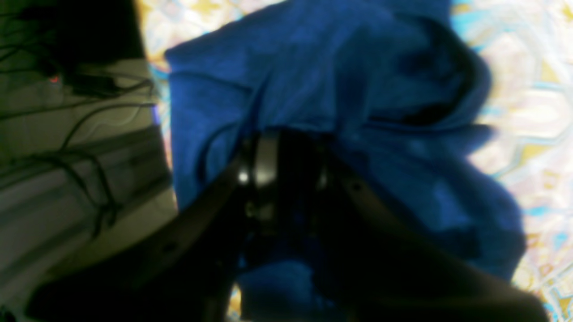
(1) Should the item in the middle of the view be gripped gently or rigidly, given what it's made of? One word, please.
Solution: Gently
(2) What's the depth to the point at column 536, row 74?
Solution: Close to 13.4 cm.
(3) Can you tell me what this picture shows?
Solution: A blurry close-up of crumpled dark blue fabric lying on a pale patterned surface, with dark cables looping over a greyish area on the left.
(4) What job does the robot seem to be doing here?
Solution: Handling or folding cloth
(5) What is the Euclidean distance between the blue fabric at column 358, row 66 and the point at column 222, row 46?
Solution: My estimate is 7.0 cm.
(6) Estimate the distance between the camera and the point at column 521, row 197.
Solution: It's 15.5 cm away.
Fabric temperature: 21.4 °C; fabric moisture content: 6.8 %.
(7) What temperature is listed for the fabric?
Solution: 21.4 °C
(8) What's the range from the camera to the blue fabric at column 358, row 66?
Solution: The blue fabric at column 358, row 66 sits about 12.2 cm away.
